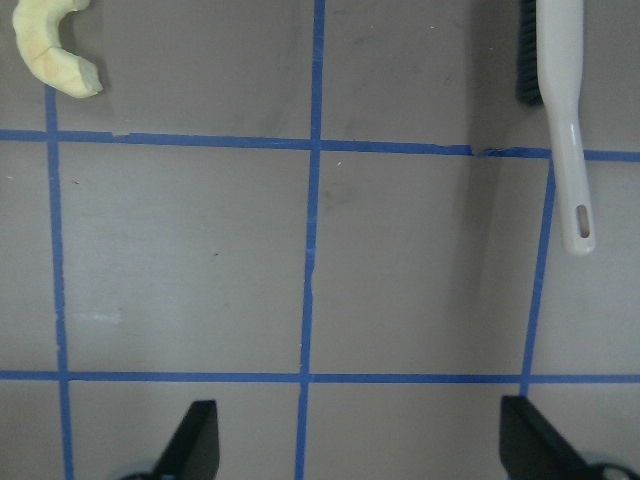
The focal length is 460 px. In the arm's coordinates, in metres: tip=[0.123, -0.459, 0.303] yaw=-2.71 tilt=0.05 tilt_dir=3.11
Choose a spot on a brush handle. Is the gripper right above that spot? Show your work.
Brush handle: pixel (558, 17)
Going straight down, the gripper lands at: (320, 262)
Error right in the image ≈ 0.201 m
Error up in the image ≈ 0.215 m
Image right, in the arm's axes = (cos(yaw), sin(yaw)) = (cos(-2.71), sin(-2.71)) = (-0.908, -0.418)
Image up, in the arm's axes = (-sin(yaw), cos(yaw)) = (0.418, -0.908)
Move = error right * image right + error up * image up = 0.201 * (-0.908, -0.418) + 0.215 * (0.418, -0.908) = (-0.093, -0.279) m
New position = tip + move = (0.123, -0.459) + (-0.093, -0.279) = (0.030, -0.738) m
Length of the move = sqrt((-0.093)^2 + (-0.279)^2) = 0.294 m
Lined up (within 0.02 m)? 0.294 >= 0.02, so no
